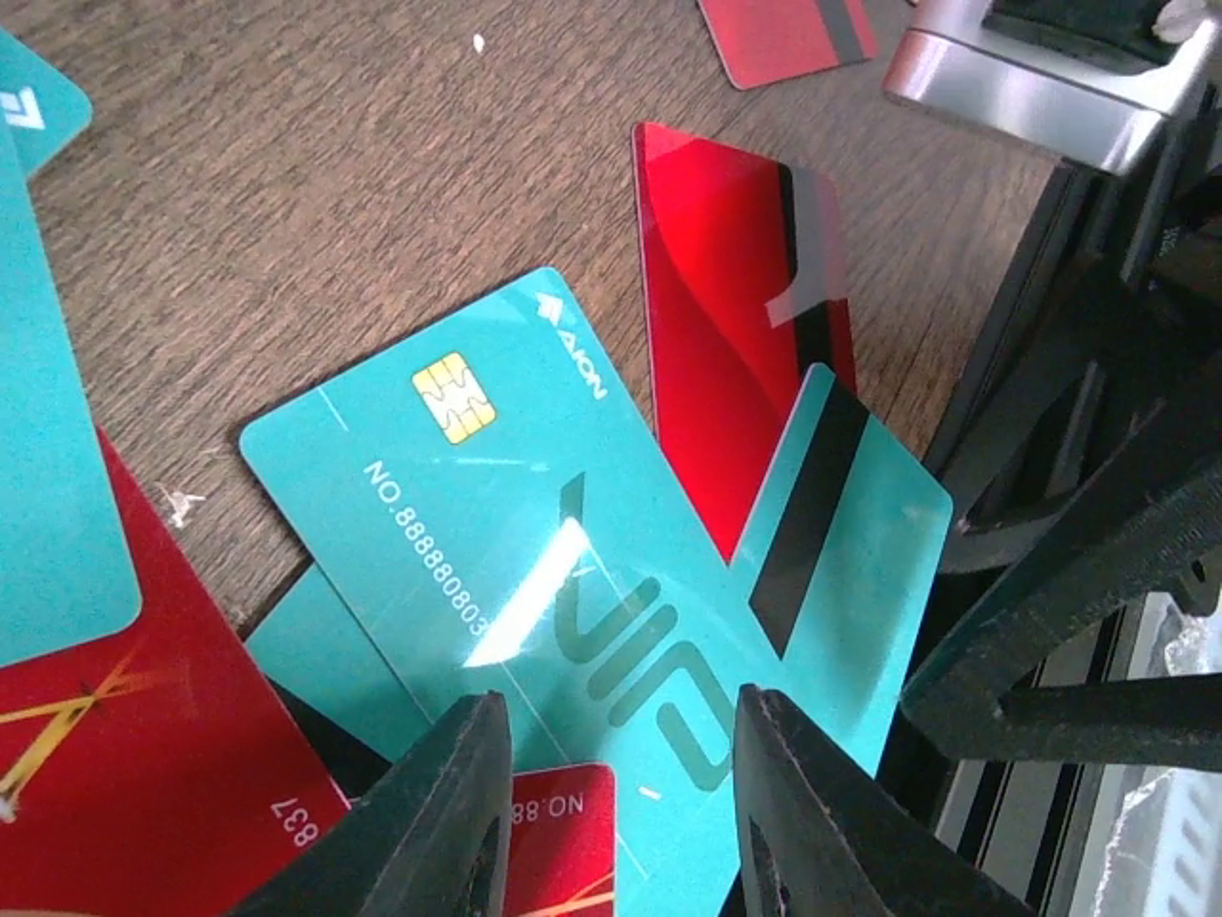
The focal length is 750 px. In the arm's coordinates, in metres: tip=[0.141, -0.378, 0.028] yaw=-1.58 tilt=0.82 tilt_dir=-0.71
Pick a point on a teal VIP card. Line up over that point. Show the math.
Teal VIP card: pixel (501, 554)
Where the gripper would land: (561, 720)
Offset right in the image: about -0.010 m
Offset up in the image: about 0.024 m
Image right, in the arm's axes = (cos(yaw), sin(yaw)) = (cos(-1.58), sin(-1.58)) = (-0.009, -1.000)
Image up, in the arm's axes = (-sin(yaw), cos(yaw)) = (1.000, -0.009)
Move = offset right * image right + offset up * image up = -0.010 * (-0.009, -1.000) + 0.024 * (1.000, -0.009) = (0.024, 0.010) m
New position = tip + move = (0.141, -0.378) + (0.024, 0.010) = (0.165, -0.368) m
Length of the move = sqrt(0.024^2 + 0.010^2) = 0.026 m
Lined up to begin with (within 0.02 m)? 0.026 >= 0.02, so no
